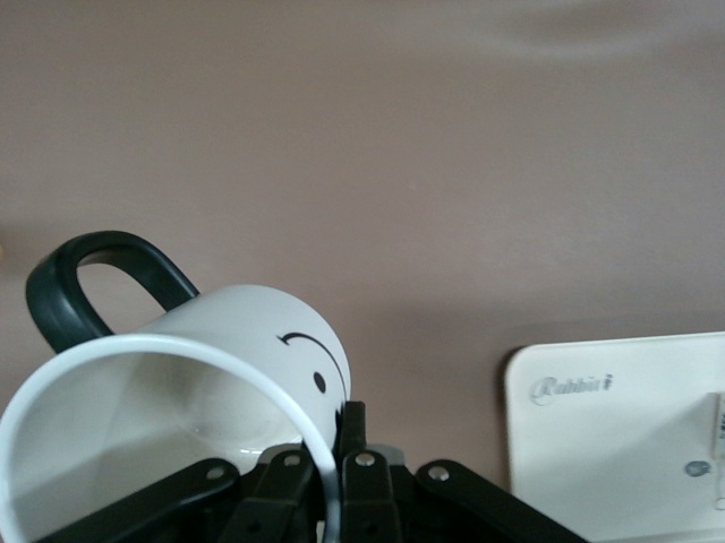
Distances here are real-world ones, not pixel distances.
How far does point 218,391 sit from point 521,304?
33.6cm

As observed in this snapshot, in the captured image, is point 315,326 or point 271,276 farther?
point 271,276

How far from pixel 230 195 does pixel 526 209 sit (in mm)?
297

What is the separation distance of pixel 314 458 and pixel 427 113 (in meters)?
0.40

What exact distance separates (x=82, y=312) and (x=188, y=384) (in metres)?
0.08

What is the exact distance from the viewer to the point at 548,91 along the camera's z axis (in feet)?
1.50

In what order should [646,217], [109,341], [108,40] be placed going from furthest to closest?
[646,217] > [108,40] > [109,341]

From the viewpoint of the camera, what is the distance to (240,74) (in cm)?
43.2

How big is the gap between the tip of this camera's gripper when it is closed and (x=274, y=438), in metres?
0.05

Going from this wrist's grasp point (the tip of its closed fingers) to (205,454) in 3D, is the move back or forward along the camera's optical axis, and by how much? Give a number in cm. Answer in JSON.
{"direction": "forward", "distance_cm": 2.7}

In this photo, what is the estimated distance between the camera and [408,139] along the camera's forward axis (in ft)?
1.46

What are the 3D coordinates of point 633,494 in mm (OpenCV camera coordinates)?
(272, 223, 443)

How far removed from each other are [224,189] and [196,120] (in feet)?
0.24

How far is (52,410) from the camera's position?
0.13 m

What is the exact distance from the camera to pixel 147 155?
16.55 inches

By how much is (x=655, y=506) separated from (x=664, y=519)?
0.02 meters

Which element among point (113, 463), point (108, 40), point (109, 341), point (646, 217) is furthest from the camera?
point (646, 217)

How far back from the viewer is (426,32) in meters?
0.45

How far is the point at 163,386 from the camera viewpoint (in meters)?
0.18

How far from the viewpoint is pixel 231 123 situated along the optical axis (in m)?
0.43

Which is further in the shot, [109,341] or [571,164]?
[571,164]

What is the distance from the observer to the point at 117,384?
15.7cm

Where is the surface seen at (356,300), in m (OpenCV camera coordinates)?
(-0.010, 0.024, 0.431)

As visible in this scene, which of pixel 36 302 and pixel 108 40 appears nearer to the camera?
pixel 36 302

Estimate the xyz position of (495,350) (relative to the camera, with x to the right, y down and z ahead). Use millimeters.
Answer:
(130, 74, 440)

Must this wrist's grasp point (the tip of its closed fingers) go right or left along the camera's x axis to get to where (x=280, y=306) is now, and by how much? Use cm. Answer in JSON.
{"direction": "left", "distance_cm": 2.0}

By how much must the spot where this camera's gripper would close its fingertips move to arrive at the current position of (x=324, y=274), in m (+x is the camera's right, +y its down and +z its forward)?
(-0.030, -0.064, 0.265)
